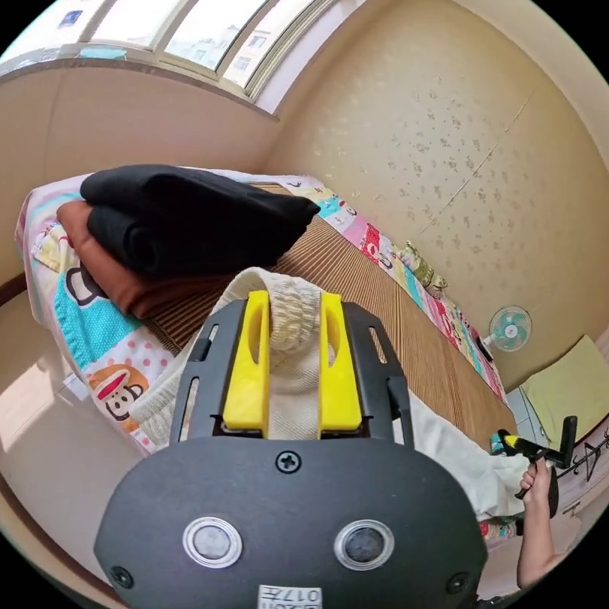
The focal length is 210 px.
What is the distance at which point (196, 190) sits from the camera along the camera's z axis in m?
0.186

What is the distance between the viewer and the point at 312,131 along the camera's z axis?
4.780ft

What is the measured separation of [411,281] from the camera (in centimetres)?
130.0

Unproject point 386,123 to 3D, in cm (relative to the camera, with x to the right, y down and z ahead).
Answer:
(66.6, -143.1, 123.0)

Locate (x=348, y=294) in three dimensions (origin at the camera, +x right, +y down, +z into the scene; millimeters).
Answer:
(137, -30, 643)

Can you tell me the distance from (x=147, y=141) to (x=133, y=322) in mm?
1117

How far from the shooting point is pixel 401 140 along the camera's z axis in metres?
1.257

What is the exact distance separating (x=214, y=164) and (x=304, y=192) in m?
0.720

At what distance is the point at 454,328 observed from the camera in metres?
1.285

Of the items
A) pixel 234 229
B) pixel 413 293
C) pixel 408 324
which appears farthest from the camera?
pixel 413 293

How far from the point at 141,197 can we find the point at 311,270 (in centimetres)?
49.0

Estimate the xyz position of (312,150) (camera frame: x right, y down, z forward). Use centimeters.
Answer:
(8.0, -133.4, 154.4)

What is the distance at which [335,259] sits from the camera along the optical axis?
0.762 meters

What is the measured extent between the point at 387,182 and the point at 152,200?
179.0 cm

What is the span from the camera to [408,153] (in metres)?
1.292

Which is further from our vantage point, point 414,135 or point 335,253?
point 414,135

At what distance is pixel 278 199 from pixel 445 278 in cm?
183.7

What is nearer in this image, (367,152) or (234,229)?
(234,229)

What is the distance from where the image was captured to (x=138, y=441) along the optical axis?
0.527ft

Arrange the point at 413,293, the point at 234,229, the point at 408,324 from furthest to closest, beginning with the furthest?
the point at 413,293 → the point at 408,324 → the point at 234,229

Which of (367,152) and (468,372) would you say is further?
(367,152)

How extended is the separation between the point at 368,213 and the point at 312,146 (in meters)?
0.773

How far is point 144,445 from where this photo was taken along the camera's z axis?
16.2 cm
